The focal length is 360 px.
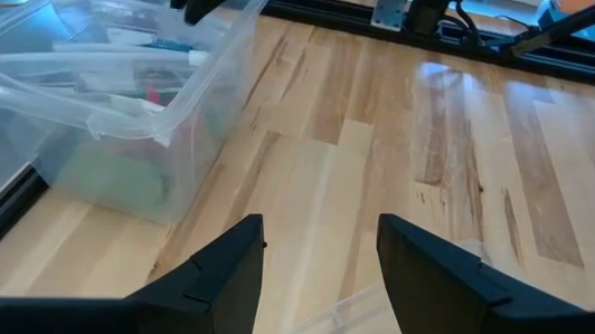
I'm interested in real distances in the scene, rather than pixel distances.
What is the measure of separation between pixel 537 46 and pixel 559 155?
0.22 m

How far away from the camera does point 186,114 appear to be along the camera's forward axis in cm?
24.2

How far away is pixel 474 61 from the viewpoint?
2.028 feet

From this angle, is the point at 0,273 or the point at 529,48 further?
the point at 529,48

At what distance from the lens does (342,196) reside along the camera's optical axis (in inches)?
15.77

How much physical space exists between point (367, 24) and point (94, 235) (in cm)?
53.1

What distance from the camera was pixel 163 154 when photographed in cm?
26.8

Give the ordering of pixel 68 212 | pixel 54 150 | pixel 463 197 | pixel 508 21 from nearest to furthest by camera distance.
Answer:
1. pixel 54 150
2. pixel 68 212
3. pixel 463 197
4. pixel 508 21

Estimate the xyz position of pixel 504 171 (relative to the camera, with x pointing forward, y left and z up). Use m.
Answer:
(0.453, -0.253, -0.006)

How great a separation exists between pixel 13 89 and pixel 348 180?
317 mm

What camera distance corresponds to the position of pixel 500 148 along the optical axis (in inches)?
18.90

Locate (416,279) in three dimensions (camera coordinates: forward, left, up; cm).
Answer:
(8.1, -2.6, -2.5)

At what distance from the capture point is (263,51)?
57.3 cm

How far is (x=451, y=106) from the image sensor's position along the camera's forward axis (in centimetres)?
52.8

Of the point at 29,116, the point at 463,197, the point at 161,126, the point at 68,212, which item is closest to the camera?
the point at 161,126

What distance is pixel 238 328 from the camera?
7.6cm

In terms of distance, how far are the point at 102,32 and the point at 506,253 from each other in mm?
452

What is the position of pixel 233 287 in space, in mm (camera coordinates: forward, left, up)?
(70, 13, -24)

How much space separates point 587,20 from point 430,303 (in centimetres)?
73.0

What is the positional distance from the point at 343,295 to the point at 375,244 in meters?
0.07

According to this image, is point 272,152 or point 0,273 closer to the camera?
point 0,273

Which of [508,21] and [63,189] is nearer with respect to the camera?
[63,189]

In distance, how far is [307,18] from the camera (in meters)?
0.64
